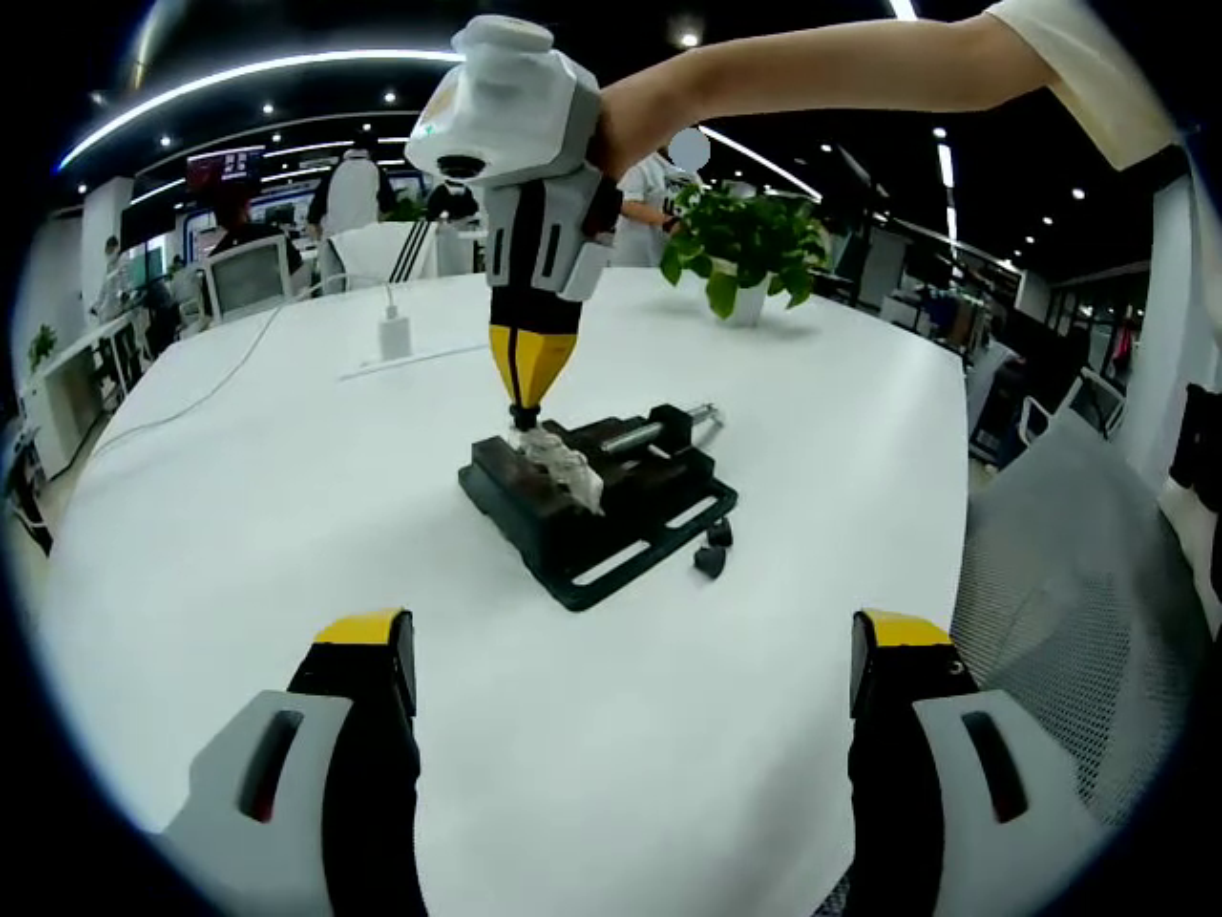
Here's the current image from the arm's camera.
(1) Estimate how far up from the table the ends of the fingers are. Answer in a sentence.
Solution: The tool tip's height over the table is 5.9cm.
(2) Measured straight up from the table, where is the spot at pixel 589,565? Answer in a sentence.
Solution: Relative to the table, the height of the spot at pixel 589,565 is 0.0cm.
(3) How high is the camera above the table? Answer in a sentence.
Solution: The camera is 16.8cm above the table.
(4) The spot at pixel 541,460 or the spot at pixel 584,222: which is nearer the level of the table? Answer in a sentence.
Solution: The one that's lower is the spot at pixel 541,460.
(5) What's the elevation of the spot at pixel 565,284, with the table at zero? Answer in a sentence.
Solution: The spot at pixel 565,284 is 13.7cm above the table.
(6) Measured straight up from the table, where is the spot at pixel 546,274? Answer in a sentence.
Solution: Relative to the table, the height of the spot at pixel 546,274 is 14.1cm.
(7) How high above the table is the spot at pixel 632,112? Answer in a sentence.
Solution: The spot at pixel 632,112 is 22.9cm above the table.
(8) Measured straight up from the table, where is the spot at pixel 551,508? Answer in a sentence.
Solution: Relative to the table, the height of the spot at pixel 551,508 is 4.2cm.
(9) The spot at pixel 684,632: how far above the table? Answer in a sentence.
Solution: The spot at pixel 684,632 is 0.0cm above the table.
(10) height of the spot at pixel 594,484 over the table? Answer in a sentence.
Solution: Relative to the table, the height of the spot at pixel 594,484 is 4.4cm.
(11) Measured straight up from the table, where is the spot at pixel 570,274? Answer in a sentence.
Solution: Measured up from the table, the spot at pixel 570,274 is at 14.2cm.
